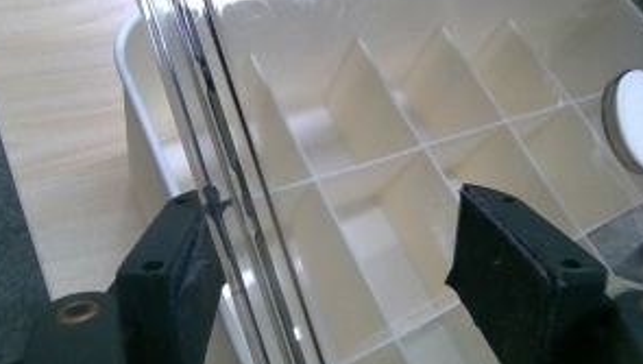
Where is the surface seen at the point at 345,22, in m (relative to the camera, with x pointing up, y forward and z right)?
(0.071, 0.211, 0.010)

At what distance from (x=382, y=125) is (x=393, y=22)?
5.1 centimetres

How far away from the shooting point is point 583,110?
0.927ft

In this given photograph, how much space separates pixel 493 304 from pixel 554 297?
1.7 cm

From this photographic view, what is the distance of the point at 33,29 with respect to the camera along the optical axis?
0.219m

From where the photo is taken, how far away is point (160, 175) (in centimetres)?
12.6

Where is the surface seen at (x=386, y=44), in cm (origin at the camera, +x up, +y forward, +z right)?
(7.0, 24.4, 3.3)

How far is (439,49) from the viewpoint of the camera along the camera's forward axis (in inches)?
10.22

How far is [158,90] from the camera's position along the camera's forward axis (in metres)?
0.182

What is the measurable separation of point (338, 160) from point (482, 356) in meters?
0.115

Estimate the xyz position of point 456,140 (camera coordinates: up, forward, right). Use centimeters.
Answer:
(1.9, 22.2, 6.2)

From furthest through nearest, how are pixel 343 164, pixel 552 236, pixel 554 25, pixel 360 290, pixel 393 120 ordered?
pixel 554 25
pixel 343 164
pixel 393 120
pixel 360 290
pixel 552 236

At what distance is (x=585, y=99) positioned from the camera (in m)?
0.280

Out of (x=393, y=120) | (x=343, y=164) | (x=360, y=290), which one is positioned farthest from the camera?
(x=343, y=164)

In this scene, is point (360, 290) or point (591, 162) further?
point (591, 162)

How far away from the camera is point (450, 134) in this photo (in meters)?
0.267

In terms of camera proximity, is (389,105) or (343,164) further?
(343,164)

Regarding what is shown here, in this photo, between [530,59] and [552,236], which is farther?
[530,59]

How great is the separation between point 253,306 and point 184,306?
20 mm

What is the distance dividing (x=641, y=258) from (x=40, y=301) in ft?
2.595

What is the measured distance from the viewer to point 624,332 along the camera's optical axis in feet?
0.212

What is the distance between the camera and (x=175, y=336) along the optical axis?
70 millimetres

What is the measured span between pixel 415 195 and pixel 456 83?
75 mm
